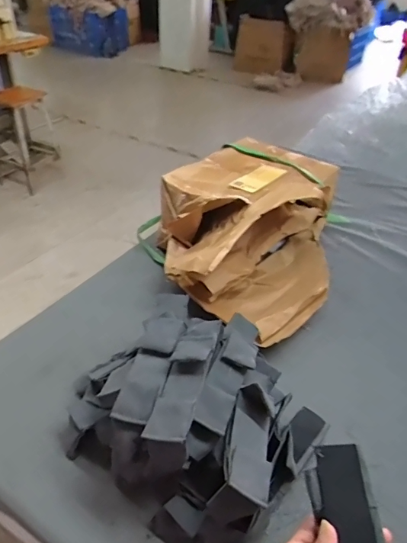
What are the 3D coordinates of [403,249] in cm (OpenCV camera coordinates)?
(43.2, -4.9, 94.2)

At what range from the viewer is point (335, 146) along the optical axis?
79.70 inches

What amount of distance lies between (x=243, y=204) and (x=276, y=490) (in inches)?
19.00

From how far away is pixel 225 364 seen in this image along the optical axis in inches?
22.13

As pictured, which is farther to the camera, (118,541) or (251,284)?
(251,284)

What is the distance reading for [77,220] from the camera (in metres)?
2.328

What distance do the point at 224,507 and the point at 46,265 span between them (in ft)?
6.196

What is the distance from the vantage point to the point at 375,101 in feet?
6.743

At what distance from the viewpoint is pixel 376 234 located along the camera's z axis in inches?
39.56

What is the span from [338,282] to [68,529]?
58.9 cm

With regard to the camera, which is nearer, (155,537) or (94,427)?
(155,537)

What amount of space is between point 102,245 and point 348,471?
2133mm

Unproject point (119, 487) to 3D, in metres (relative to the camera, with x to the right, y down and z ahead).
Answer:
(-0.102, 0.262, 0.529)

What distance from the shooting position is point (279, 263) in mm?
852

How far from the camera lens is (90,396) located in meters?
0.598

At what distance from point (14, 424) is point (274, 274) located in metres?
0.509

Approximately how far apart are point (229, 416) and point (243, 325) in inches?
5.95

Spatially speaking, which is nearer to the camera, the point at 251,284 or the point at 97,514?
the point at 97,514

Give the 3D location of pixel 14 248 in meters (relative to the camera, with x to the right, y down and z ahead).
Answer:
(-0.888, -0.109, 2.051)

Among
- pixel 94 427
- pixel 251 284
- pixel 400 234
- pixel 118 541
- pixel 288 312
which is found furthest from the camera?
pixel 400 234

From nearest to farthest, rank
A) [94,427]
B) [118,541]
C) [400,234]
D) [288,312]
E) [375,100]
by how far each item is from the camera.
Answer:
[118,541]
[94,427]
[288,312]
[400,234]
[375,100]

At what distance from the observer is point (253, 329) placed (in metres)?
0.632

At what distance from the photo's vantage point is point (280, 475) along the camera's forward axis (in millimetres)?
529
